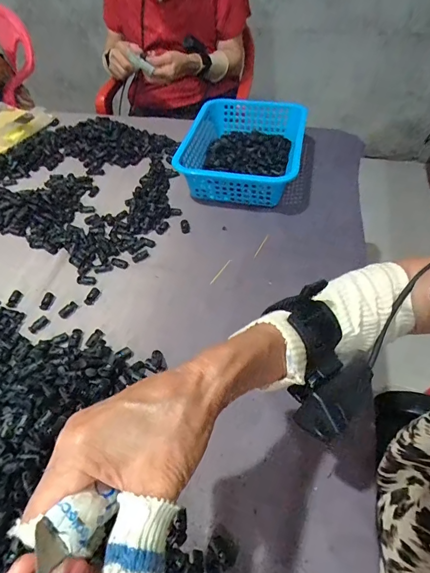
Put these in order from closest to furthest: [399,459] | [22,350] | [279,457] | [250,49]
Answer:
[399,459], [279,457], [22,350], [250,49]

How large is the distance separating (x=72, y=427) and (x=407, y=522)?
0.274 meters

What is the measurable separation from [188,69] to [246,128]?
0.784 feet

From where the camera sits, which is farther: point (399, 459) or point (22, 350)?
point (22, 350)

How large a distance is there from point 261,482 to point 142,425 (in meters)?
0.257

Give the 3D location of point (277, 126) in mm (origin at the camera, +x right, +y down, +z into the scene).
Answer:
(139, -358, 813)

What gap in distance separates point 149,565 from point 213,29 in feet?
3.825

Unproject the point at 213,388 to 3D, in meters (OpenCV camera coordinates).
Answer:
(-0.001, 0.056, 0.199)

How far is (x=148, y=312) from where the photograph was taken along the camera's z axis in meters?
0.528

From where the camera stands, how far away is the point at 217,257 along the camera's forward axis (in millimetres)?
596

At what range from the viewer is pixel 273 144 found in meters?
0.724

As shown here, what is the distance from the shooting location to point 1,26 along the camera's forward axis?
48.58 inches

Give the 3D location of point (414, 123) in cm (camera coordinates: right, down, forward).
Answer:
(87.7, -71.7, 159.4)

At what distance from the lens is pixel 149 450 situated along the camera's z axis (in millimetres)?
171

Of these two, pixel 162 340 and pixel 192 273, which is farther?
pixel 192 273

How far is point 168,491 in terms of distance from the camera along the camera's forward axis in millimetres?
162

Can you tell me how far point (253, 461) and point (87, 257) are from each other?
40.1 centimetres

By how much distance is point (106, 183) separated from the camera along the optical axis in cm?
73.2

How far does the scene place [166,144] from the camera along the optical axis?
0.823 m

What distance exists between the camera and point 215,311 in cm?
52.8

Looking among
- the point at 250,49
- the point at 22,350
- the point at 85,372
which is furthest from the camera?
the point at 250,49

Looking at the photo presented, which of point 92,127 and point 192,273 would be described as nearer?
point 192,273

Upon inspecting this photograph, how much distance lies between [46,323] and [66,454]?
388 millimetres
